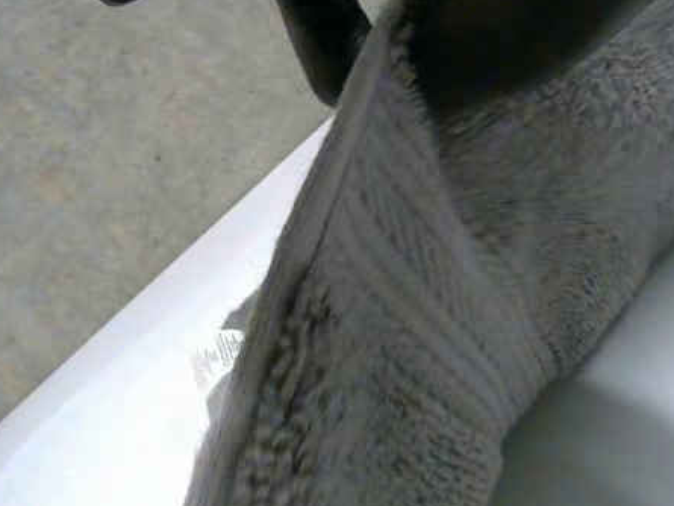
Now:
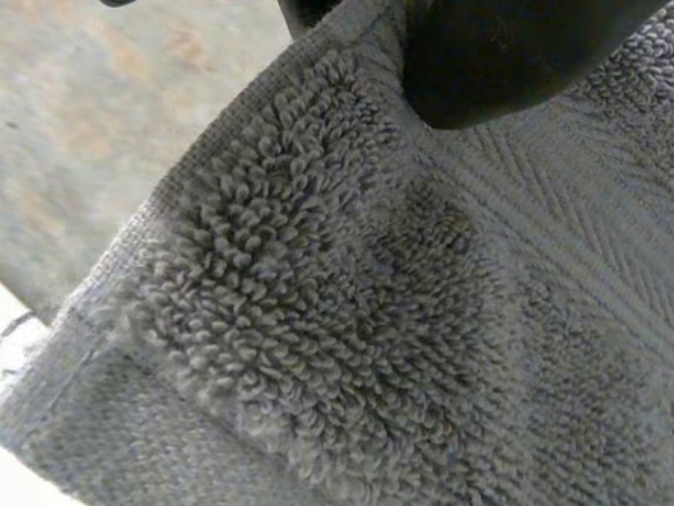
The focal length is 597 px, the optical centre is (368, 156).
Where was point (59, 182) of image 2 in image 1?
out of view
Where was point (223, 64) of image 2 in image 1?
out of view
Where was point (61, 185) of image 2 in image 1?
out of view
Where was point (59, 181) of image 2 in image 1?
out of view
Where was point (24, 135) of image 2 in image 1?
out of view
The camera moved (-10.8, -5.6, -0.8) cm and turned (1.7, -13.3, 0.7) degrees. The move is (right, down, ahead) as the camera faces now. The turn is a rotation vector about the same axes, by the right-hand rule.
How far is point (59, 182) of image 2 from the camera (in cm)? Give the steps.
In image 1: out of view, so can't triangulate
Estimated depth ≈ 65.0 cm
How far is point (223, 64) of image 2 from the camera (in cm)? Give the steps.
In image 1: out of view, so can't triangulate
Estimated depth ≈ 67.3 cm
